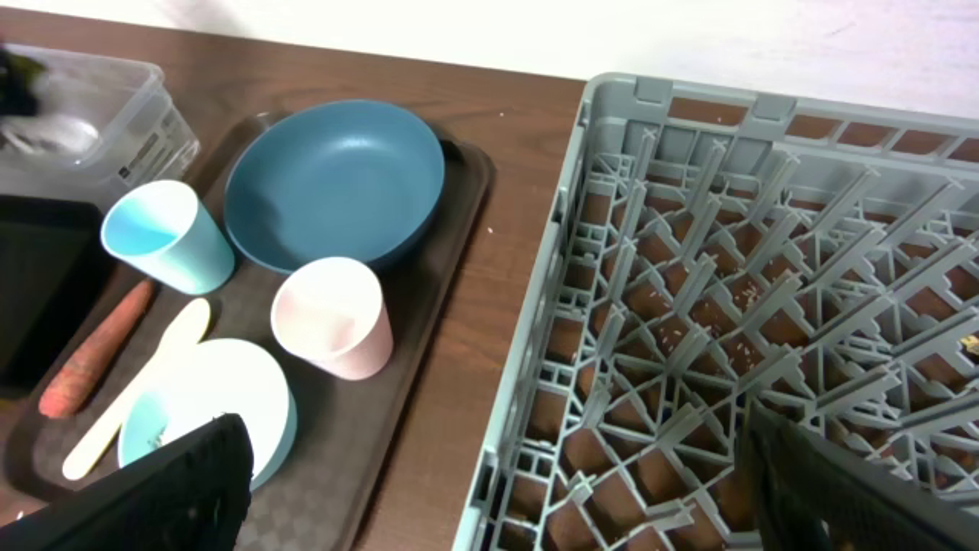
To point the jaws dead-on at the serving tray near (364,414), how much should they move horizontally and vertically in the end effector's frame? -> 0.095 meters to the left, 0.190 meters down.
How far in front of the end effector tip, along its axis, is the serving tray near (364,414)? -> 0.234 meters.
